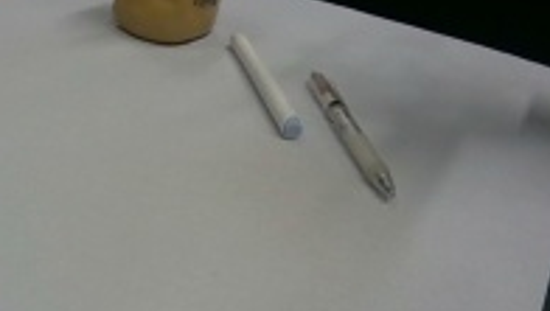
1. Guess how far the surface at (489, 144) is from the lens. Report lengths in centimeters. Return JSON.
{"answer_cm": 41.3}
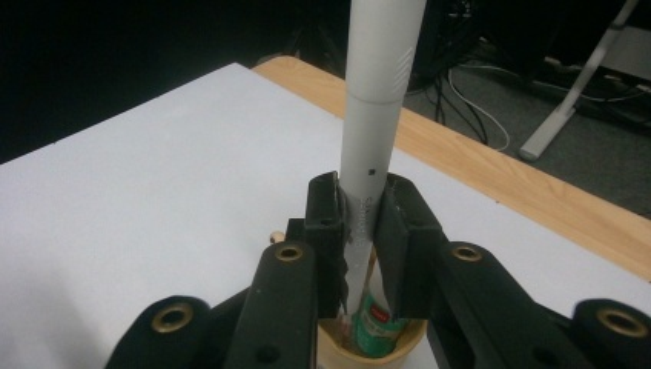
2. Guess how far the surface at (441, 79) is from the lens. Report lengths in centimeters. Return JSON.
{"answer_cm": 165.0}
